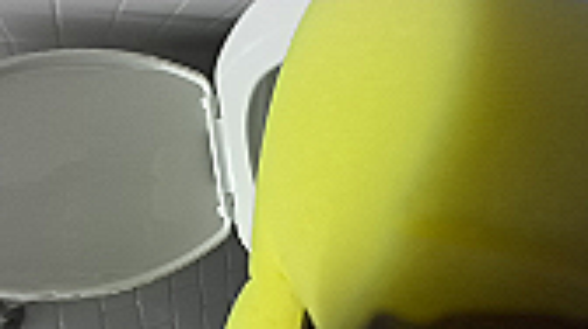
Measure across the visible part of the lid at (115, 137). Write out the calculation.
Real size ~ 36.6 cm
Edge pixels: (115, 50), (115, 292)
Size in pixels = 292 - 50 = 242 px
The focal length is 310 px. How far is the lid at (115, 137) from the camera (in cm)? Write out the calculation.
Distance from the camera = focal length * real size / size in pixels = 310 * 36.6 / 242 = 46.9 cm
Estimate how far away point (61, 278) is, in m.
0.433
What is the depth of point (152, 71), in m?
0.492
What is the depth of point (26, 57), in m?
0.427
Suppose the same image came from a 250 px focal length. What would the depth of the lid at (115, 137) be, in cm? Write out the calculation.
Distance from the camera = focal length * real size / size in pixels = 250 * 36.6 / 242 = 37.8 cm
